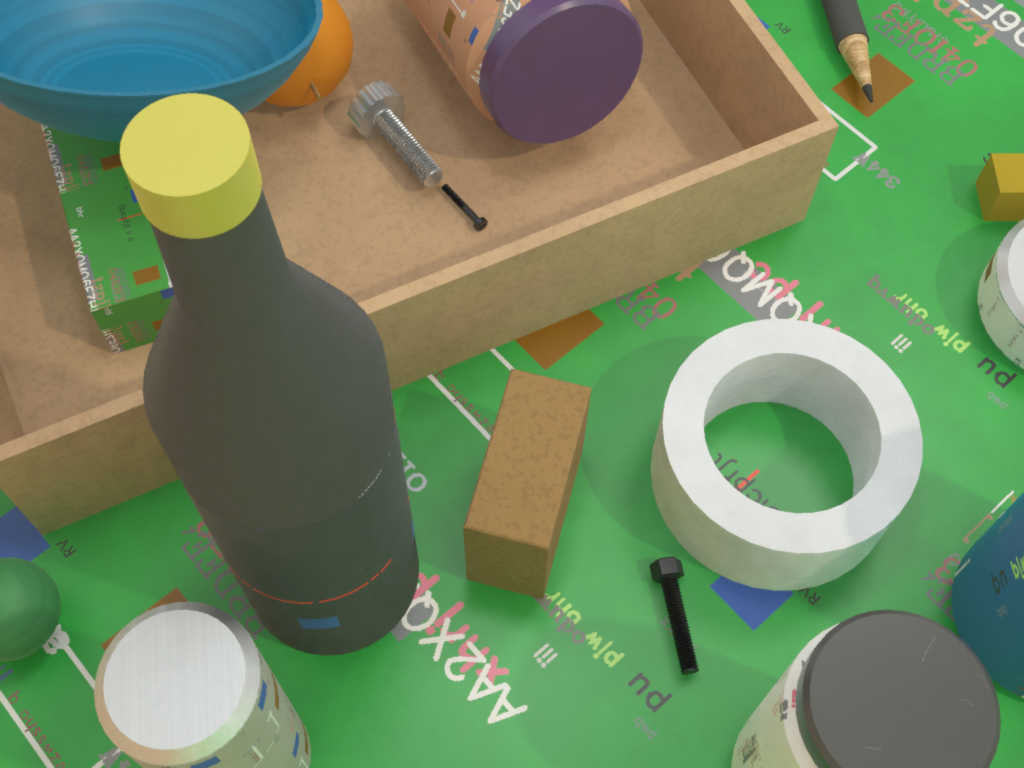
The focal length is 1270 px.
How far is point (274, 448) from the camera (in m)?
0.371
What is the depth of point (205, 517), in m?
0.430
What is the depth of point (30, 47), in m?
0.601
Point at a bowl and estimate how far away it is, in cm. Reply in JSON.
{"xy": [145, 56], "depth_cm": 62.1}
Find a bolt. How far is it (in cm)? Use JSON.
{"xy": [466, 209], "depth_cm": 64.3}
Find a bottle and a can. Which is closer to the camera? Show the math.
Bottle: at (269, 393), depth ~ 35.9 cm
Can: at (195, 694), depth ~ 40.3 cm
Depths: 35.9 < 40.3
Answer: bottle
